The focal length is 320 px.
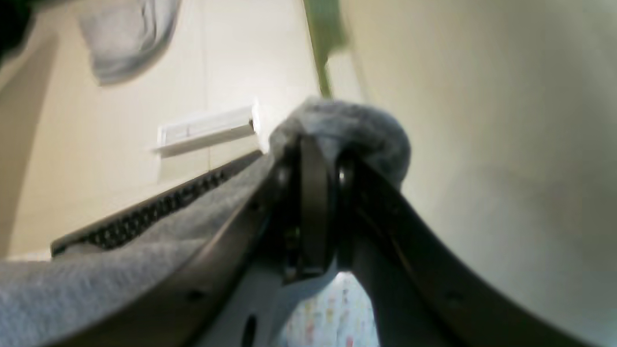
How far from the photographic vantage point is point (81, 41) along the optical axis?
82.2 cm

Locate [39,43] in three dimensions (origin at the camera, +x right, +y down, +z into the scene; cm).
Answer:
(-68.8, -33.3, 84.9)

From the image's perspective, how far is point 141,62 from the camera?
2.431ft

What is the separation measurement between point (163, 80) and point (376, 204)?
731 mm

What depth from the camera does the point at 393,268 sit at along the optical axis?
6.9cm

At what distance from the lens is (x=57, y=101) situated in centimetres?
73.9

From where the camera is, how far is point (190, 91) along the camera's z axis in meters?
0.673

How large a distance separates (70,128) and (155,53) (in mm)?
241

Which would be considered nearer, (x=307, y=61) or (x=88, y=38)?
(x=307, y=61)

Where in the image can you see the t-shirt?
(352,129)

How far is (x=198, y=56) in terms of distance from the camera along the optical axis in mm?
716

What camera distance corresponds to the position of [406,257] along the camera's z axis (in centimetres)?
6.6

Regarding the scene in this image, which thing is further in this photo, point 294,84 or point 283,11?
point 283,11

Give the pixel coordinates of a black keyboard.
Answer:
(150,215)

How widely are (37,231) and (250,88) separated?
18.45 inches

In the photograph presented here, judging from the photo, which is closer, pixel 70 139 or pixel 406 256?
pixel 406 256

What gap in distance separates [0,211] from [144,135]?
1.009 feet

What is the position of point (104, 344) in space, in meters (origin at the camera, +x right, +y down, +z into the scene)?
(-0.030, 0.025, 0.047)

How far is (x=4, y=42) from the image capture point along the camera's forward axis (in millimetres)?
845
